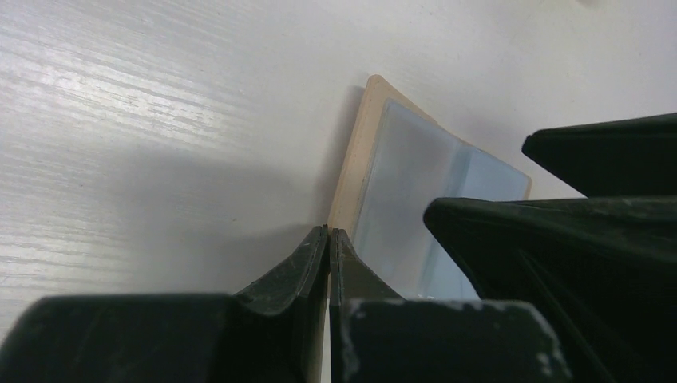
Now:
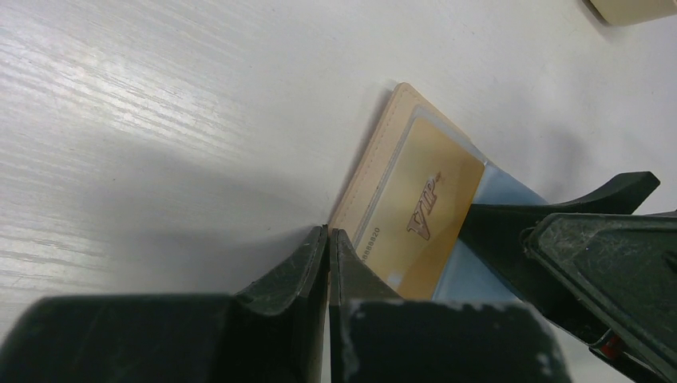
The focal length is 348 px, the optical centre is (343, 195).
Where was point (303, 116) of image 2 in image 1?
[284, 112]
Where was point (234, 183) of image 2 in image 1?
[225, 174]
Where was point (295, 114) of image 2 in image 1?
[276, 111]
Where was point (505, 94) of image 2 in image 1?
[480, 77]
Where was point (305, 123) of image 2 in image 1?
[286, 118]
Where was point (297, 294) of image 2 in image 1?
on the gripper
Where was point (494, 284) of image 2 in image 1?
hidden
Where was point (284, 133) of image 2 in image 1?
[267, 128]
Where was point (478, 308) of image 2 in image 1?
on the gripper
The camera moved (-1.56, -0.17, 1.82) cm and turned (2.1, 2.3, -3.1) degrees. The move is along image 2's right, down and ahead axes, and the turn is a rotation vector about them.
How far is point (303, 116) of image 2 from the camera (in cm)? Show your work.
In image 1: (284, 112)
Lens distortion: small
Without the rotation = (284, 112) rotated by (-2.1, -2.3, 3.1) degrees = (274, 121)
Disparity in x = 274 - 303 = -29 px
Pixels from centre = 274 - 343 = -69 px
Depth = (focal length * move right - pixels from centre * move ahead) / disparity = (348 * (-1.56) - (-69) * 1.82) / (-29) = (-542.88 - (-125.58)) / (-29) = -417.3 / (-29) = 14.4 cm
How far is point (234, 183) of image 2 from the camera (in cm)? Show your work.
In image 1: (225, 174)
Lens distortion: small
Without the rotation = (225, 174) rotated by (-2.1, -2.3, 3.1) degrees = (210, 180)
Disparity in x = 210 - 234 = -24 px
Pixels from centre = 210 - 343 = -133 px
Depth = (focal length * move right - pixels from centre * move ahead) / disparity = (348 * (-1.56) - (-133) * 1.82) / (-24) = (-542.88 - (-242.06)) / (-24) = -300.82 / (-24) = 12.5 cm
